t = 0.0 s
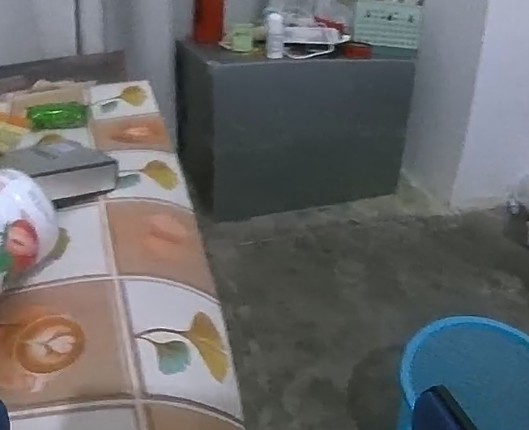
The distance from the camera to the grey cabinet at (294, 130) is 120 cm.
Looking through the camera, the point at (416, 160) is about 147 cm away.
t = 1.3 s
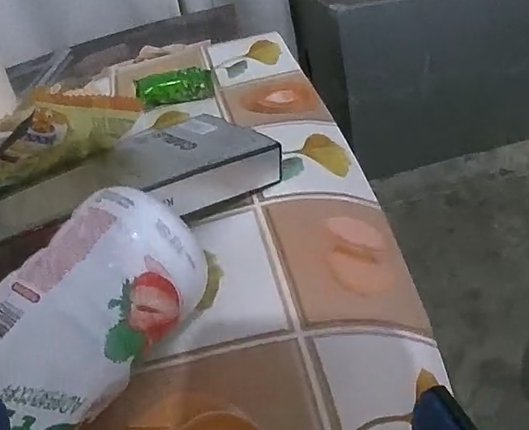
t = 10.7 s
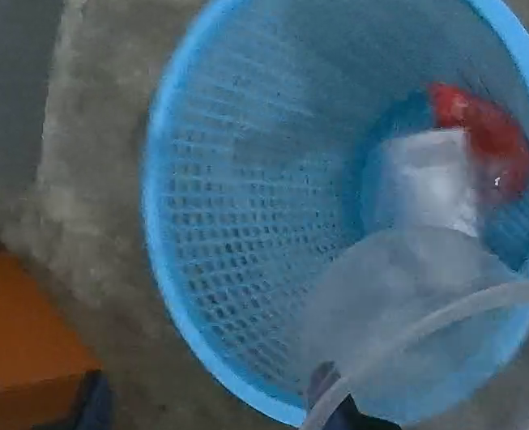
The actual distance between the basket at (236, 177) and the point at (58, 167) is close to 60 cm.
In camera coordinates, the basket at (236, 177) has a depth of 33 cm.
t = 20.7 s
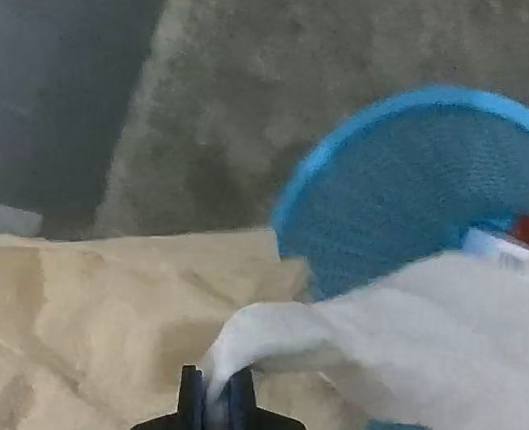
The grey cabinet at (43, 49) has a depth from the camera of 81 cm.
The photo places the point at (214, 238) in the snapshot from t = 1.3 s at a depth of 26 cm.
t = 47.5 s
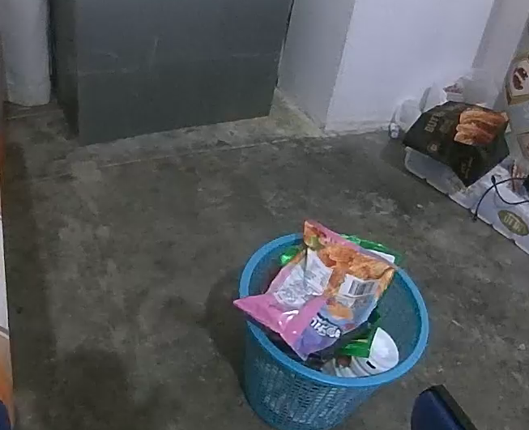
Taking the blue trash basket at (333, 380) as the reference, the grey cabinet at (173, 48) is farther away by 61 cm.
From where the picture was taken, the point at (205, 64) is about 121 cm away.
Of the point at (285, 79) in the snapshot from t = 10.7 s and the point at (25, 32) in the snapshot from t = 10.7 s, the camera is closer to the point at (285, 79) in the snapshot from t = 10.7 s.
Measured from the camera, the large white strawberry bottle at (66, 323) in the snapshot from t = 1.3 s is 15 cm away.
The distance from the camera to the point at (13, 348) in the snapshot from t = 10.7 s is 68 cm.
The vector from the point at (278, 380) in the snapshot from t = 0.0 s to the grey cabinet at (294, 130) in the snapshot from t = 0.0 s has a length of 62 cm.
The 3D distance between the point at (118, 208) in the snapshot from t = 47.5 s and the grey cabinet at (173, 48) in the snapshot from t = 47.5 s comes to 43 cm.
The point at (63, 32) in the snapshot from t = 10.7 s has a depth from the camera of 81 cm.
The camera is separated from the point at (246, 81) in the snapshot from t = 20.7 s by 72 cm.
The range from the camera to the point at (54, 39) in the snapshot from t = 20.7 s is 82 cm.
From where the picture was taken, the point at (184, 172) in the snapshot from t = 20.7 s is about 79 cm away.
